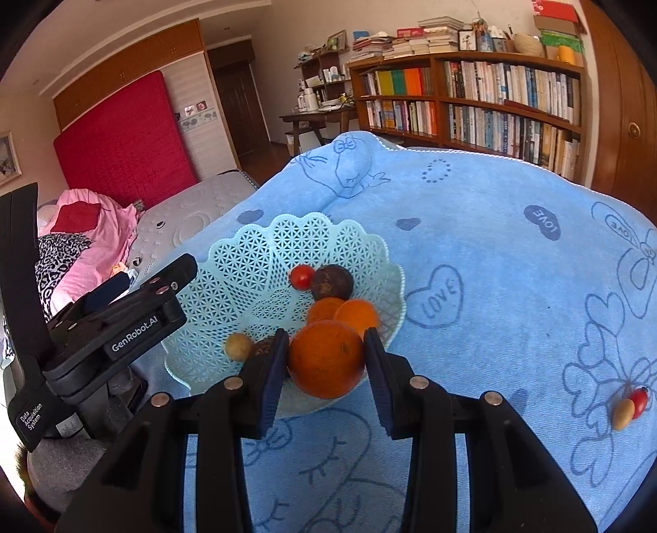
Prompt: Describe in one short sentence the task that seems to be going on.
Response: A gripper seems to be picking up or placing round, fruit-like items in a bowl.

Prompt: Is the basket @ (230, 263) at less than 180 mm from the camera?
Response: nope

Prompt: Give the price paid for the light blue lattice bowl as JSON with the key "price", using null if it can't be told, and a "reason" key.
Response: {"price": null, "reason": "The photo does not show what the bowl cost."}

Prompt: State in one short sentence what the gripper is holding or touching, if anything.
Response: The gripper's jaws are around the large orange fruit at the front of the bowl, and seem to be holding or touching it.

Prompt: Work out how far the big orange @ (327, 359) is from pixel (405, 387). (in mm) Tell me briefly.
Response: approx 40 mm

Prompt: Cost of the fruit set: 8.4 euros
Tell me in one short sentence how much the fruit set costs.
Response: The fruit set costs 8.4 euros.

